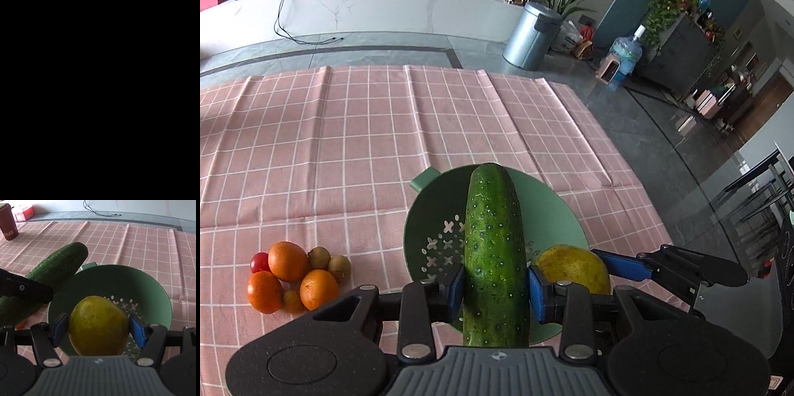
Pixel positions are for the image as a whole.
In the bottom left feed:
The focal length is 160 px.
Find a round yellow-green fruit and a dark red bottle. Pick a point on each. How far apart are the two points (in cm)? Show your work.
Round yellow-green fruit: at (99, 324), depth ≈ 11.2 cm
Dark red bottle: at (5, 221), depth ≈ 56.5 cm
Gap across the image ≈ 49.2 cm
Depth gap = 56.5 - 11.2 = 45.3 cm
Distance = √(gap across the image² + depth gap²) = √(49.2² + 45.3²) = 66.9 cm
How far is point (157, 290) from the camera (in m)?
0.271
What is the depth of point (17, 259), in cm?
50.5
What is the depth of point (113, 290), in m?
0.337
